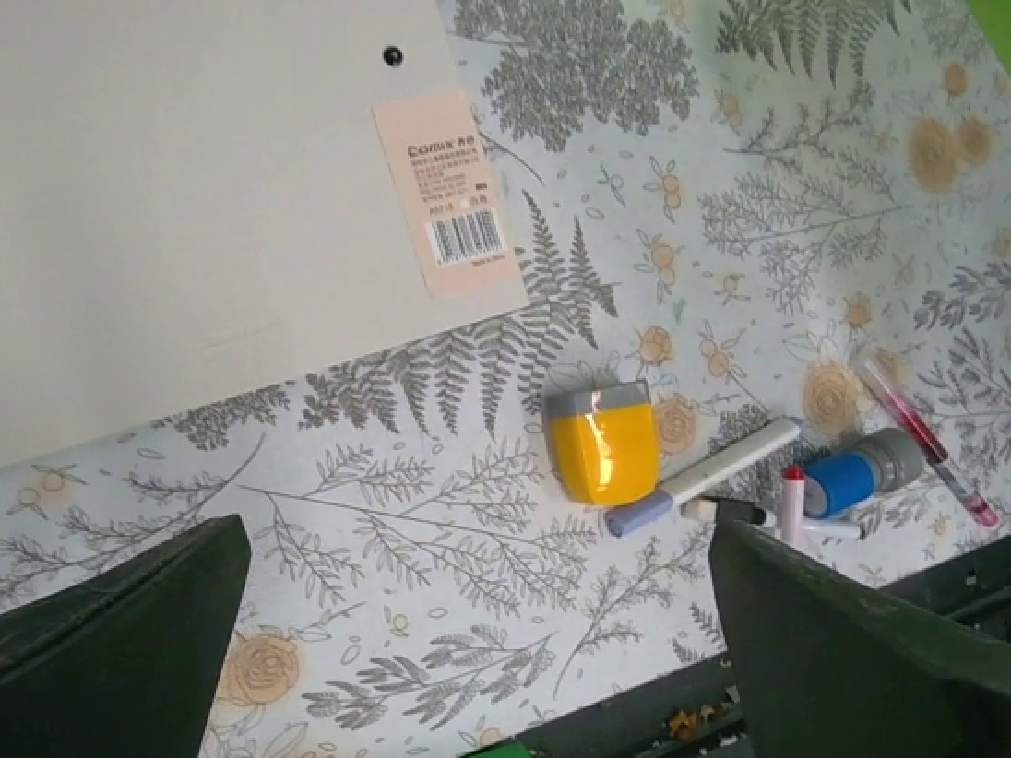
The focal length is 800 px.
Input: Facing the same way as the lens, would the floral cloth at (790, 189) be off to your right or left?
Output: Right.
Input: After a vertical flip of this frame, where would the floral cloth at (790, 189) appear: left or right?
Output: Right.
